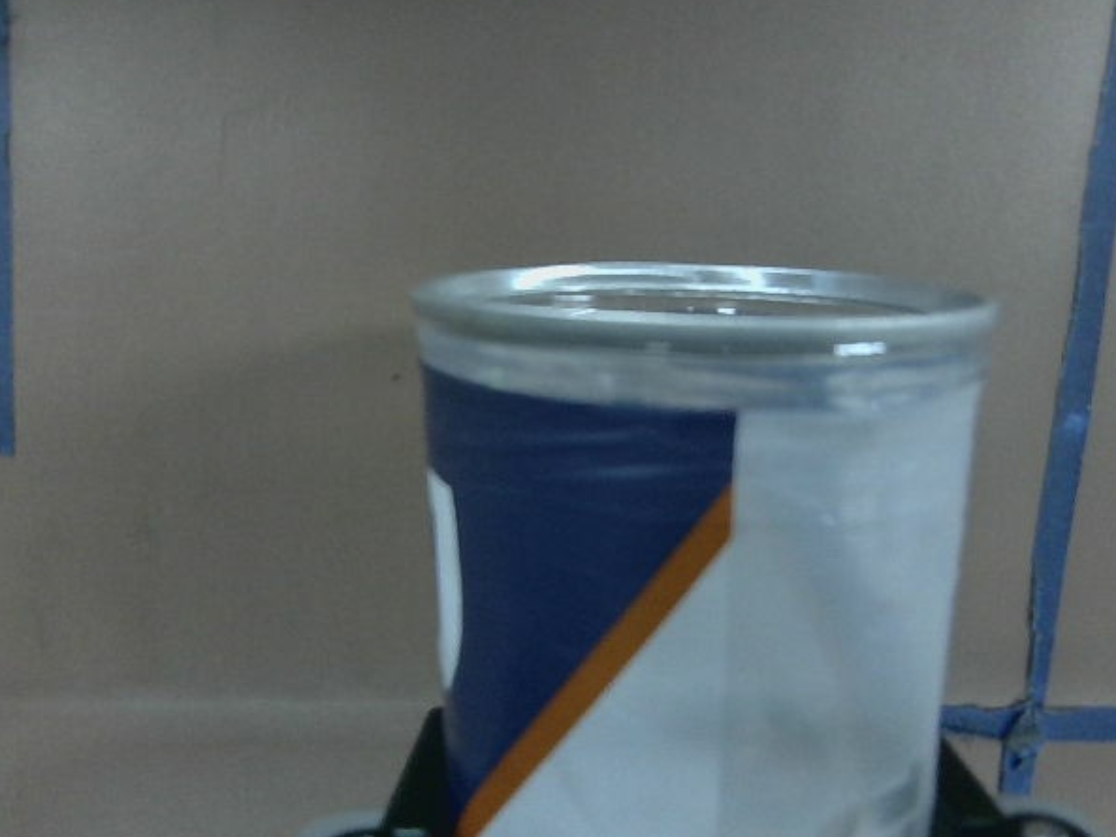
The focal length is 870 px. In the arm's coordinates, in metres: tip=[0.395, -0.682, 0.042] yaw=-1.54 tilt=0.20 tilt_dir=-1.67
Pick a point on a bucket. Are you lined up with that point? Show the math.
Bucket: pixel (699, 469)
Spot straight below the gripper: (670, 747)
Error right in the image ≈ 0.000 m
Error up in the image ≈ 0.055 m
Image right, in the arm's axes = (cos(yaw), sin(yaw)) = (cos(-1.54), sin(-1.54)) = (0.031, -1.000)
Image up, in the arm's axes = (-sin(yaw), cos(yaw)) = (1.000, 0.031)
Move = error right × image right + error up × image up = 0.000 × (0.031, -1.000) + 0.055 × (1.000, 0.031) = (0.055, 0.002) m
Goal = tip + move = (0.395, -0.682) + (0.055, 0.002) = (0.450, -0.680) m
Length of the move = √(0.055² + 0.002²) = 0.055 m
Lined up (within 0.02 m)? 0.055 ≥ 0.02, so no
